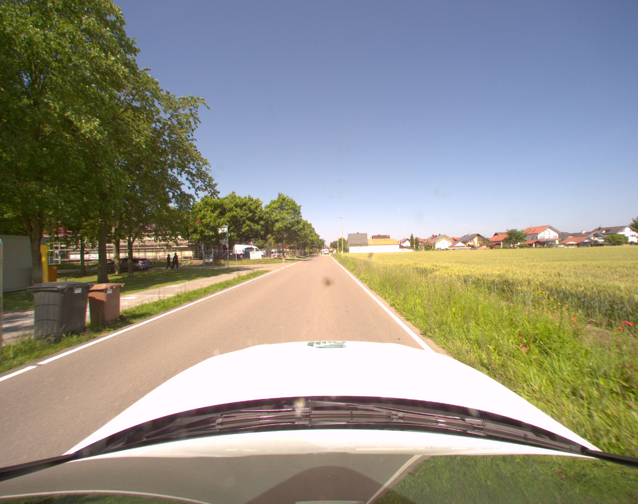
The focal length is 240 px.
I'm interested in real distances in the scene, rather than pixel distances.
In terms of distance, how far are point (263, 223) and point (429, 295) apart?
30.6 m

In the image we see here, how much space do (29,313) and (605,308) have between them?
13020 millimetres

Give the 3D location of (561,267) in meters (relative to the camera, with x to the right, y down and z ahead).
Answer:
(10.53, 0.74, 10.56)

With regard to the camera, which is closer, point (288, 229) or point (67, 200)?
point (67, 200)

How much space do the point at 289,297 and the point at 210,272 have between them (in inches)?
565

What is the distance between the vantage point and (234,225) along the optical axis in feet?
110

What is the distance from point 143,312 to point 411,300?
6.80 meters

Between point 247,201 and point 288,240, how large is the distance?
890 cm

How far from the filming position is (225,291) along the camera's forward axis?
942 cm

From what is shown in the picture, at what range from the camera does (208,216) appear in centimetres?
3088

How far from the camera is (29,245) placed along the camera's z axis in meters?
13.3

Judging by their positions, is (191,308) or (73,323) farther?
(191,308)

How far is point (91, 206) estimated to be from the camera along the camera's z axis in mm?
11902

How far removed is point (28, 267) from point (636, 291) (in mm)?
23749

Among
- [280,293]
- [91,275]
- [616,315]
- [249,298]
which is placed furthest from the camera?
[91,275]

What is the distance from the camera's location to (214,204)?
102 ft

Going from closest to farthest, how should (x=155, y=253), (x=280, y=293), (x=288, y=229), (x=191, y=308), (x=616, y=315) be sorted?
(x=616, y=315), (x=191, y=308), (x=280, y=293), (x=155, y=253), (x=288, y=229)

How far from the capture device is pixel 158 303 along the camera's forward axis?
6.89 m

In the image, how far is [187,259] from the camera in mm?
36156

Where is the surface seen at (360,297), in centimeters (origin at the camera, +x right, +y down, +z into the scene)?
(121, 152, 779)

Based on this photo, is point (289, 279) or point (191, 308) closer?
point (191, 308)

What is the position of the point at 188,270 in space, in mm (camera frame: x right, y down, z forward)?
(-12833, 1906, 22774)

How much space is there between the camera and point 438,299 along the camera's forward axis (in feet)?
17.0
